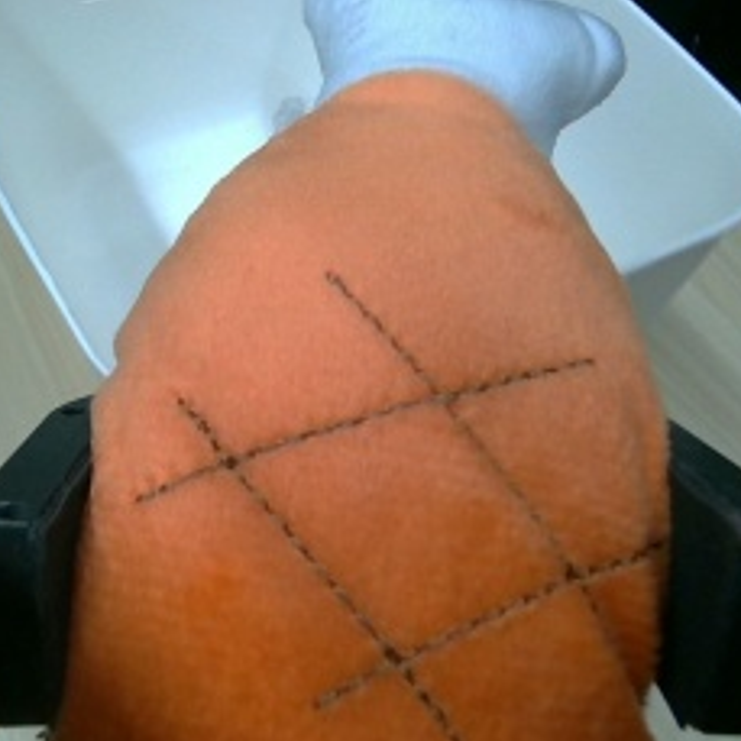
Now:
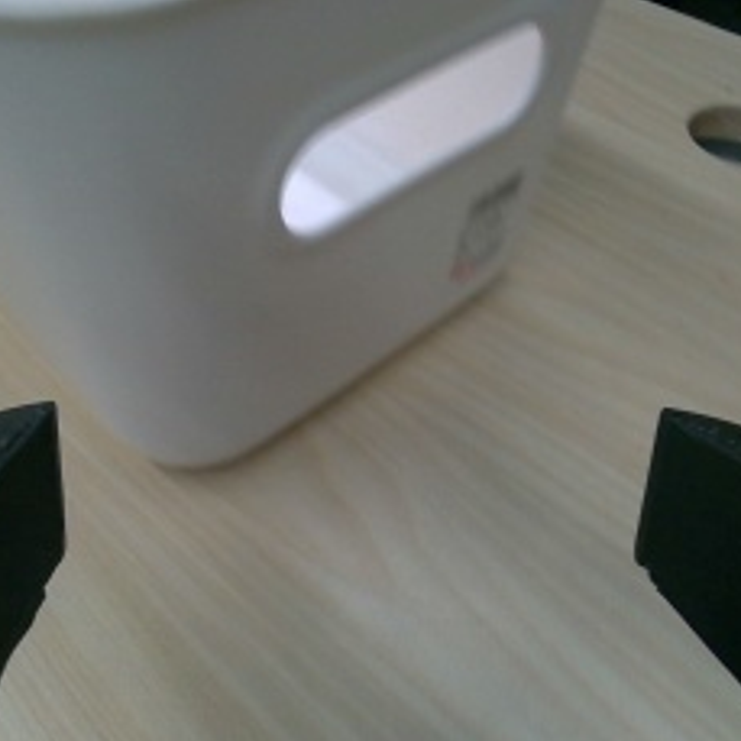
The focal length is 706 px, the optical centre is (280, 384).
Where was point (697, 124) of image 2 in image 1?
out of view
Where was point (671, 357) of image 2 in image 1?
hidden
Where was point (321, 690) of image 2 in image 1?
out of view
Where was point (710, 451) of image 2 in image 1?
on the gripper
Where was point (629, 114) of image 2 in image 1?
[718, 285]
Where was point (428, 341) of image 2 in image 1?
hidden
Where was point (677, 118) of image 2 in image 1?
out of view
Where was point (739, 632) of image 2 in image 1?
on the gripper
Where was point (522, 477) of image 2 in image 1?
hidden
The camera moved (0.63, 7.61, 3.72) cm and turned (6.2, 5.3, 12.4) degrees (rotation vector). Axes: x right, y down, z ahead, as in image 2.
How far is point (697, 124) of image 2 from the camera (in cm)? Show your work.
In image 1: out of view, so can't triangulate
Depth by eye ≈ 33.6 cm
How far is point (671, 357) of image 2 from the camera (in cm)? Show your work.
In image 1: hidden, so can't triangulate
Depth by eye ≈ 24.7 cm
